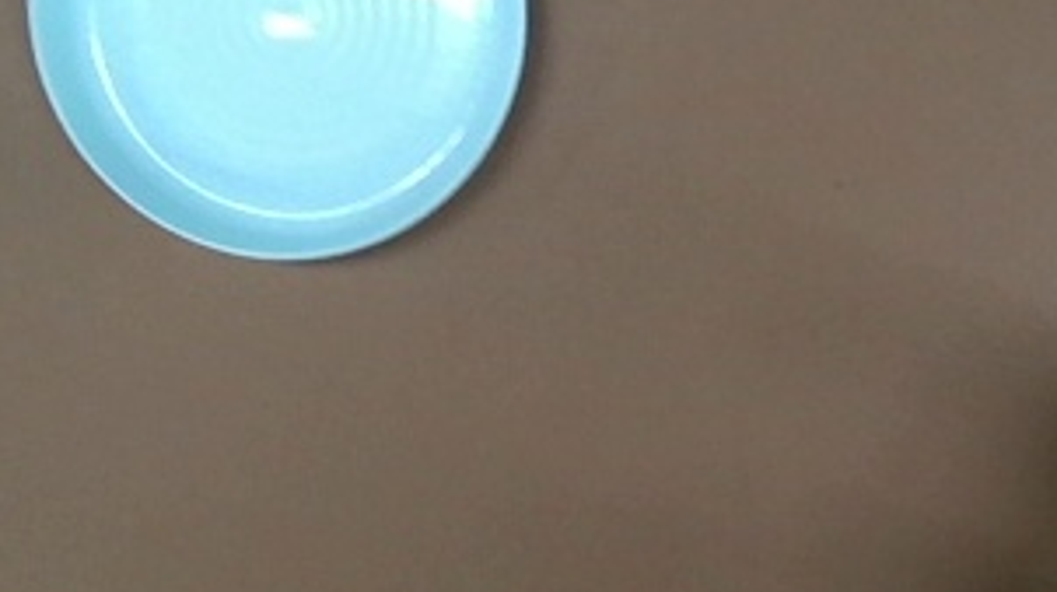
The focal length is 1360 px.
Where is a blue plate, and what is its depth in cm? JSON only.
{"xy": [278, 1], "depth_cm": 51.5}
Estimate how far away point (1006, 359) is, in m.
0.546
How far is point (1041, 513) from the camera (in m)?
0.555
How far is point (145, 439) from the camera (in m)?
0.544
